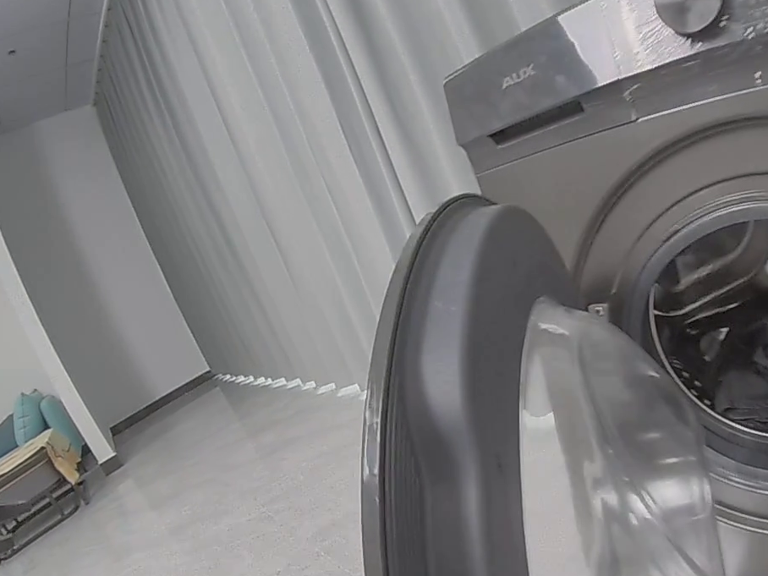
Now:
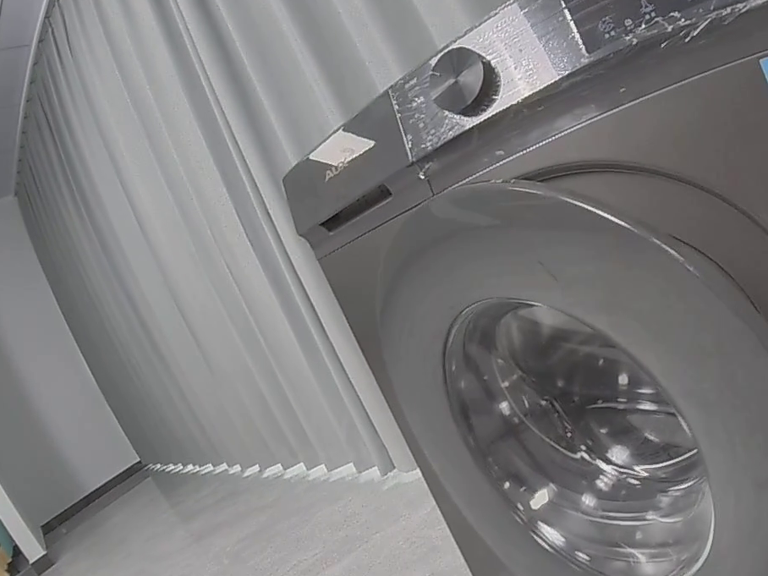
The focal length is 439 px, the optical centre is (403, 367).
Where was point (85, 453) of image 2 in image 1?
[156, 360]
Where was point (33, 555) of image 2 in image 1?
[102, 455]
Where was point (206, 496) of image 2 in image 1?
[278, 411]
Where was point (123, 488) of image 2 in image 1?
[192, 395]
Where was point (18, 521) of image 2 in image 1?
[89, 422]
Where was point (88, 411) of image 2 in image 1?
[162, 320]
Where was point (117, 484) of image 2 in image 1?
[186, 391]
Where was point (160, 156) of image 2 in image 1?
[258, 63]
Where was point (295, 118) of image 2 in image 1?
[417, 34]
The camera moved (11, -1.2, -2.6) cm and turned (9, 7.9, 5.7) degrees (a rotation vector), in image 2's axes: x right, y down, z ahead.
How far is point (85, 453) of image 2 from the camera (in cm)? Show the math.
In image 1: (156, 360)
Lens distortion: too large to triangulate
Depth: about 333.7 cm
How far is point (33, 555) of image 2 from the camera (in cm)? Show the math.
In image 1: (102, 455)
Lens distortion: too large to triangulate
Depth: about 208.2 cm
